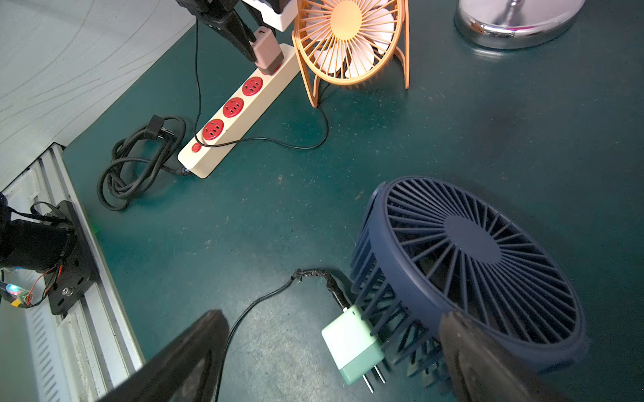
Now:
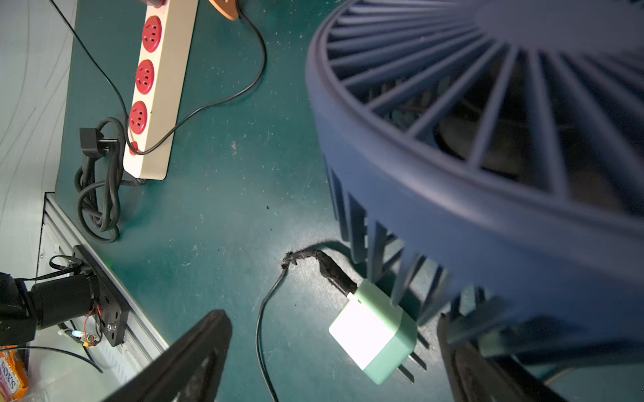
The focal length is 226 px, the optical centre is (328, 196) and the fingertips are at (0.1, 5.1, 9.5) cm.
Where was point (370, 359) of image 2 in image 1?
[348, 361]
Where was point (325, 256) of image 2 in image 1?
[332, 277]
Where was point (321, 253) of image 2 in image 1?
[329, 274]
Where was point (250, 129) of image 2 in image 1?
[298, 172]
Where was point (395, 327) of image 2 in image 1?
[374, 338]
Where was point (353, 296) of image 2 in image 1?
[348, 309]
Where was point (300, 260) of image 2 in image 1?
[306, 277]
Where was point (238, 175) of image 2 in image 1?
[275, 199]
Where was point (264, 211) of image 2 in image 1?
[287, 232]
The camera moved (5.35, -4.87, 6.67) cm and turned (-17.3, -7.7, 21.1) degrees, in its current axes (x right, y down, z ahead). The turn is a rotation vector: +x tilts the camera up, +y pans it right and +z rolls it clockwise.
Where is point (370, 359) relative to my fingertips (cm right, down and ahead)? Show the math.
Same point in image 1: (348, 361)
Lens distortion: small
With the camera's turn undone = (348, 361) rotated by (17.3, 7.7, -21.1) degrees = (414, 257)
Shift in y = 257 - 359 = -102 px
Pixels from centre = 257 - 196 = 61 px
Depth = (focal length × move down - pixels from centre × move ahead) / shift = (226 × (-4.87) - 61 × 6.67) / (-102) = (-1100.62 - 406.87) / (-102) = -1507.49 / (-102) = 14.8 cm
Right of the camera ≈ 2.7 cm
Down from the camera ≈ 10.0 cm
From the fingertips = (right, down, depth) - fingertips = (2.7, 10.0, 14.8) - (0.1, 5.1, 9.5) = (2.6, 4.9, 5.3) cm
Between the fingers? no
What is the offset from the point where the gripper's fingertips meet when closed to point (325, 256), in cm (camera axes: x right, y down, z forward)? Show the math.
Same point in image 1: (332, 277)
Lens distortion: small
With the camera's turn undone = (332, 277) rotated by (17.3, 7.7, -21.1) degrees = (377, 196)
Shift in y = 196 - 256 = -60 px
Pixels from centre = 196 - 196 = 0 px
Depth = (focal length × move down - pixels from centre × move ahead) / shift = (226 × (-4.87) - 0 × 6.67) / (-60) = (-1100.62 - 0) / (-60) = -1100.62 / (-60) = 18.3 cm
Right of the camera ≈ -0.2 cm
Down from the camera ≈ 4.5 cm
From the fingertips = (right, down, depth) - fingertips = (-0.2, 4.5, 18.3) - (0.1, 5.1, 9.5) = (-0.3, -0.6, 8.8) cm
Between the fingers? no
